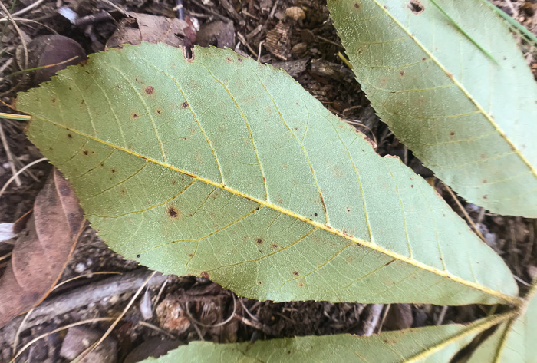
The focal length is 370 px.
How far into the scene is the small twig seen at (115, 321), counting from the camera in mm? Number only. 109
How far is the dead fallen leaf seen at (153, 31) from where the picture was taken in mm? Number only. 99
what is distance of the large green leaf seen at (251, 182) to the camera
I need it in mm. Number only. 86
